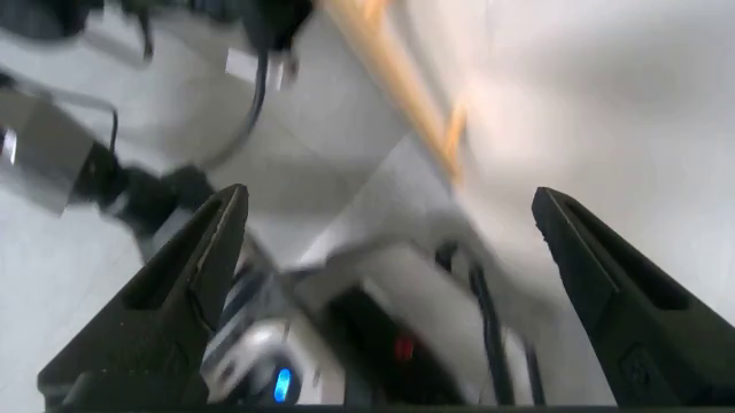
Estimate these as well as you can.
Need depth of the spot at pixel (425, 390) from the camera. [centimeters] That's 58.5 centimeters.
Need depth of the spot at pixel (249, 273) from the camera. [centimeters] That's 47.6 centimeters.
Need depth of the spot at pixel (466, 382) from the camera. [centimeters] That's 58.7 centimeters.
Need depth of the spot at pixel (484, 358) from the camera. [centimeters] That's 59.6 centimeters.
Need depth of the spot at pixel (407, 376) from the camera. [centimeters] That's 59.6 centimeters.
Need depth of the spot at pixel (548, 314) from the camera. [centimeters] That's 68.5 centimeters.
